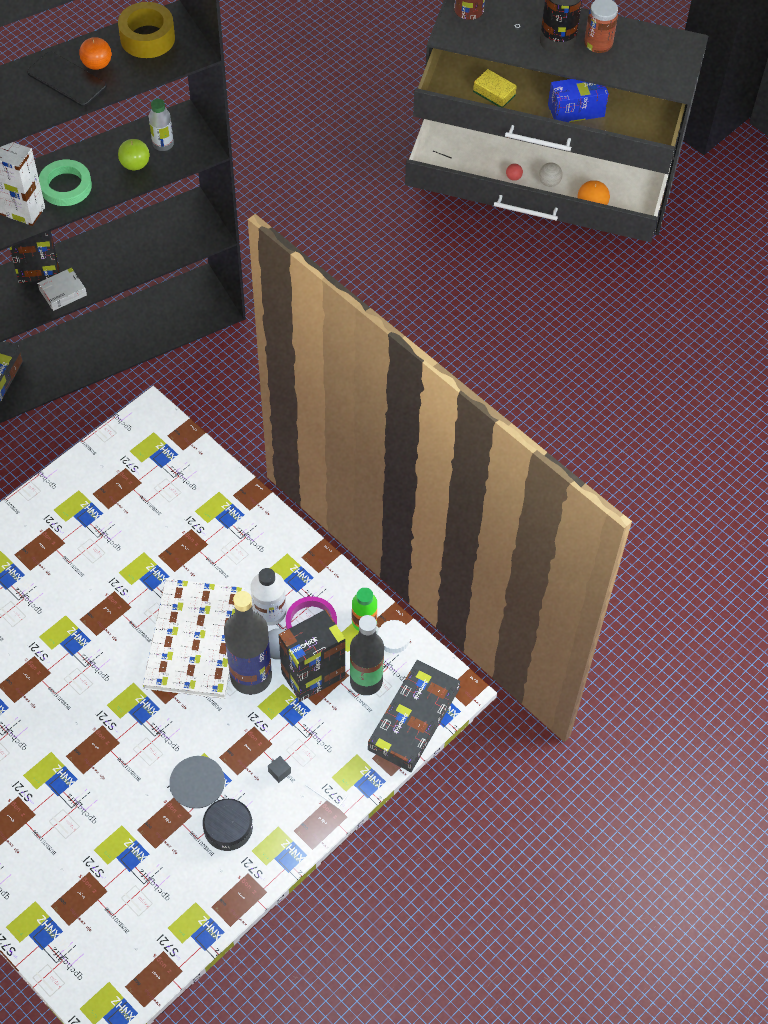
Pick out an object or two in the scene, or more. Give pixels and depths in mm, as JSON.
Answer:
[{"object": "coaster", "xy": [197, 782], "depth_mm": 2997}, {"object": "bottle", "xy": [363, 606], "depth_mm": 3085}]

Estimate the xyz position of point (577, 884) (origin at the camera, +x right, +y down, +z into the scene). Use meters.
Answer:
(0.410, 0.789, 3.628)

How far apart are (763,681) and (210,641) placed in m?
1.41

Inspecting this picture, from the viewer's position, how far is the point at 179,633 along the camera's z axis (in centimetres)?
312.8

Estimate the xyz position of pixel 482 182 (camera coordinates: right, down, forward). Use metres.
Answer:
(0.244, -0.817, 4.247)

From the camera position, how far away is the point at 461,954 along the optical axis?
3548 mm

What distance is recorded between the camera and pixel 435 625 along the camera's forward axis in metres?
3.92

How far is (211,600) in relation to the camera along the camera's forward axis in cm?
316.3

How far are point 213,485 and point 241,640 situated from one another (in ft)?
1.59

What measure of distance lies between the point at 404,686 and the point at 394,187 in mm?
1942

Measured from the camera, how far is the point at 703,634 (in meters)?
3.93

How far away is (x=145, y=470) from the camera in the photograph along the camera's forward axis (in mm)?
3325

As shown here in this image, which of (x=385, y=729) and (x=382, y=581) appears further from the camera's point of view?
(x=382, y=581)

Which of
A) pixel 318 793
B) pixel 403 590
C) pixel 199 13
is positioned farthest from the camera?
pixel 403 590

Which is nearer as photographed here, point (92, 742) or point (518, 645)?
point (92, 742)

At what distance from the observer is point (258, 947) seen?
3.55 m

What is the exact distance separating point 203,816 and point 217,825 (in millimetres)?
31

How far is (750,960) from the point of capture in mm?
3553
